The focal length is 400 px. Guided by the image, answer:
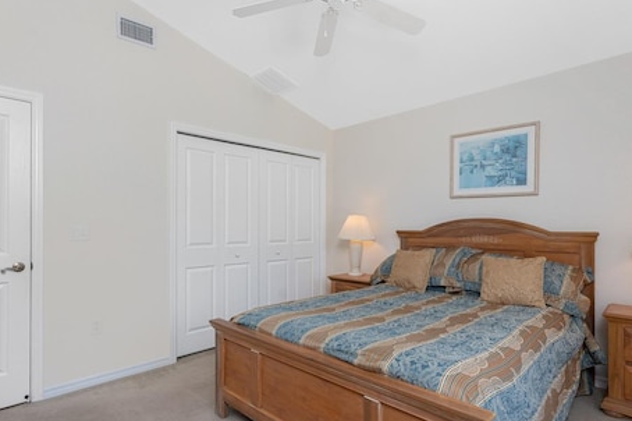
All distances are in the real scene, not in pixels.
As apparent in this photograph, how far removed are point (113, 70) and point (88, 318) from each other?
1.94 meters

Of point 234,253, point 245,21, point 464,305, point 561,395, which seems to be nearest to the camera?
point 561,395

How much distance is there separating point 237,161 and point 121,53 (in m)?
1.36

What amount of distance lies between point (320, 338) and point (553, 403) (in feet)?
4.27

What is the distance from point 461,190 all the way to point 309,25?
6.61 ft

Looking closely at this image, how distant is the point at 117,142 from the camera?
322 centimetres

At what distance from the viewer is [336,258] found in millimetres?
4987

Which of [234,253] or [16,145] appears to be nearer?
[16,145]

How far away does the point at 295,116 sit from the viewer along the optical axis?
461 cm

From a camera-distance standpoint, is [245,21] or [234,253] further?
[234,253]

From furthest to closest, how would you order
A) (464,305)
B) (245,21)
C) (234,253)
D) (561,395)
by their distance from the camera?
(234,253) → (245,21) → (464,305) → (561,395)

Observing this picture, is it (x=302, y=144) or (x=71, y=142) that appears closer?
(x=71, y=142)

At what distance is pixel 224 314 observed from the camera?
4.00 meters

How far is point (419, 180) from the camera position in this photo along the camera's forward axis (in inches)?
162

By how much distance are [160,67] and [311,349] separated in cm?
275

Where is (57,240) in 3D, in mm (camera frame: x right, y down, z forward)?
(-1861, 218, 2910)

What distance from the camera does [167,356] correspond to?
3483 millimetres

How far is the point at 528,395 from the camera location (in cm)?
174

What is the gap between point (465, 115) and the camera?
3.76 meters

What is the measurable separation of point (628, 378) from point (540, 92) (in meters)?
2.22

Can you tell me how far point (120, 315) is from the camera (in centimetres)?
321

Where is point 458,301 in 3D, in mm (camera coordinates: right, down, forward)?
(1043, 667, 2871)

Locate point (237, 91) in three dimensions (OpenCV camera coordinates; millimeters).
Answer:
(-782, -1186, 4010)
